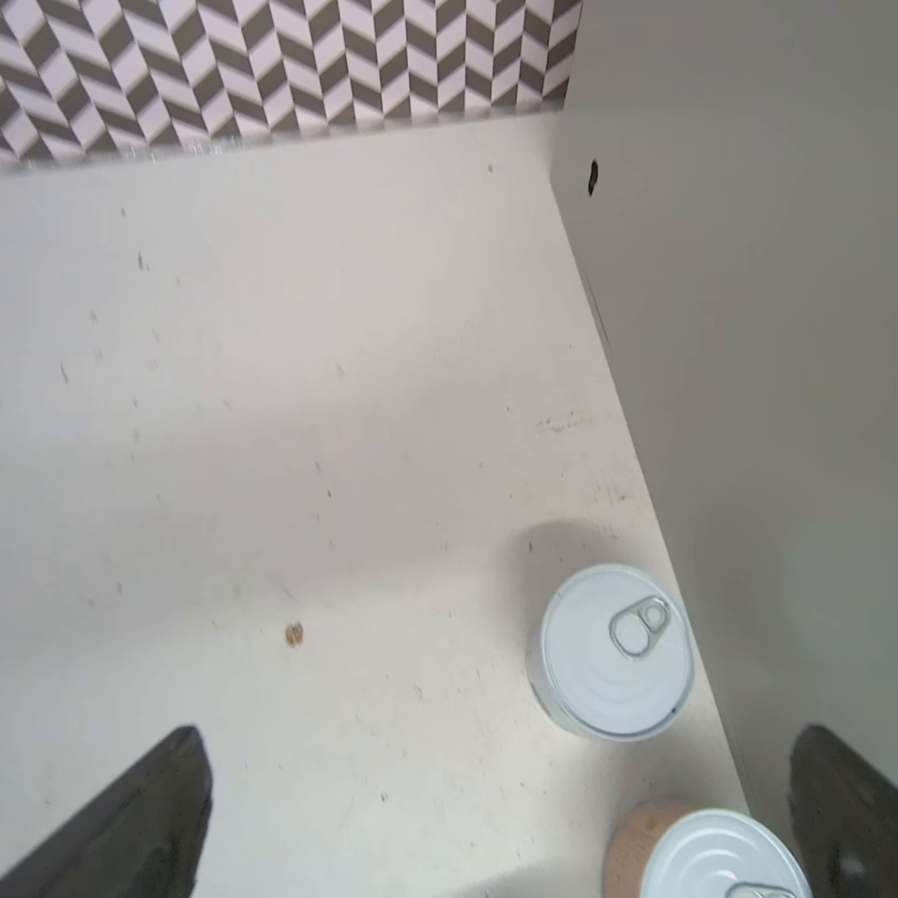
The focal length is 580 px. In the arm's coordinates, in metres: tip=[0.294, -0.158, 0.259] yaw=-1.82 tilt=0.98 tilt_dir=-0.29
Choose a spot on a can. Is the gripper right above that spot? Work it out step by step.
Can: pixel (609, 656)
Going straight down, the gripper lands at: (453, 772)
Gap right in the picture ≈ 0.072 m
Gap up in the picture ≈ 0.044 m
Picture right, in the arm's axes = (cos(yaw), sin(yaw)) = (cos(-1.82), sin(-1.82)) = (-0.247, -0.969)
Picture up, in the arm's axes = (-sin(yaw), cos(yaw)) = (0.969, -0.247)
Move = gap right × picture right + gap up × picture up = 0.072 × (-0.247, -0.969) + 0.044 × (0.969, -0.247) = (0.025, -0.081) m
New position = tip + move = (0.294, -0.158) + (0.025, -0.081) = (0.319, -0.239) m
Length of the move = √(0.025² + (-0.081)²) = 0.085 m
Lined up (within 0.02 m)? 0.085 ≥ 0.02, so no
